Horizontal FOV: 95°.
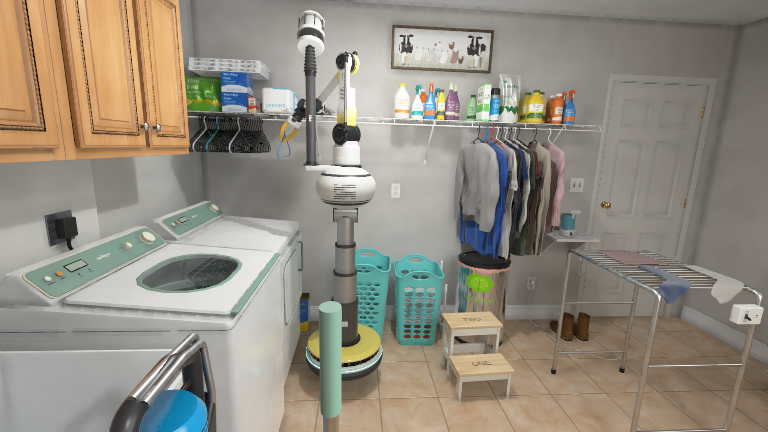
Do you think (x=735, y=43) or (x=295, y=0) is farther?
(x=735, y=43)

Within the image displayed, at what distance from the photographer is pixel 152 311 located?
42.59 inches

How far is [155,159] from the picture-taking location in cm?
203.7

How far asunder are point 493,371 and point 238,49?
270.5cm

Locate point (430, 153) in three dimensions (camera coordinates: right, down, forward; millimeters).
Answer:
(362, -487, 2747)

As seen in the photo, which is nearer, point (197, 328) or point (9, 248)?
point (197, 328)

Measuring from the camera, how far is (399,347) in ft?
8.48

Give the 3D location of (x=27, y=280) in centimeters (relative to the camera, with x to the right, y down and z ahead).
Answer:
(-104.2, 18.9, 103.1)

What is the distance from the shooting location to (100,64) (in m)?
1.14

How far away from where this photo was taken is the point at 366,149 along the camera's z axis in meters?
2.71

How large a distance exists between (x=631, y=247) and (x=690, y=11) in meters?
1.80

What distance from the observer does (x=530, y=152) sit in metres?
2.30

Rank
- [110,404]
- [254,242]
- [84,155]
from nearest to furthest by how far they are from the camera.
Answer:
[110,404] → [84,155] → [254,242]

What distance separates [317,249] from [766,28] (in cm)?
369.2

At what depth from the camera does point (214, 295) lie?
3.916 feet

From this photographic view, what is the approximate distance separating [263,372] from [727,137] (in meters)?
3.73

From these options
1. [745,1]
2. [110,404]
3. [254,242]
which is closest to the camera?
[110,404]

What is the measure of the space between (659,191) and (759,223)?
63.4cm

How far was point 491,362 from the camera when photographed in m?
2.12

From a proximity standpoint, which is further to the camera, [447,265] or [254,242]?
[447,265]

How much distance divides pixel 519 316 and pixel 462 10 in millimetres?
2493

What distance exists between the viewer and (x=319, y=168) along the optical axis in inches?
75.28

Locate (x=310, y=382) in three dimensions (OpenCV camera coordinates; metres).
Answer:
(-0.454, 1.028, 2.177)
